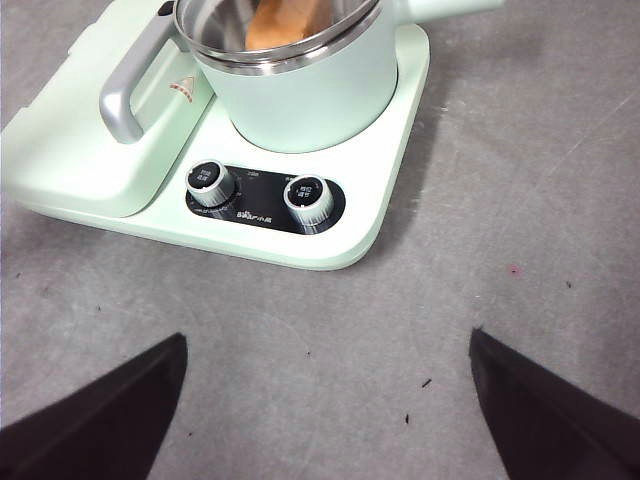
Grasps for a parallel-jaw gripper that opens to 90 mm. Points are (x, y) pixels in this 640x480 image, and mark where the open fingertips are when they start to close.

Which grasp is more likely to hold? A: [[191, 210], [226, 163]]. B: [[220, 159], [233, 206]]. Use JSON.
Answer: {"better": "A", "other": "blocked"}

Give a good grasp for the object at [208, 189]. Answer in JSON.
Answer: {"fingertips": [[181, 170], [249, 205]]}

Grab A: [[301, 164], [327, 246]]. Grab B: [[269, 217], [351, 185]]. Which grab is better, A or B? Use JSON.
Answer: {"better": "B", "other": "blocked"}

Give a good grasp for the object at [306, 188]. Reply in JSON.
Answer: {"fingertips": [[277, 218], [345, 189]]}

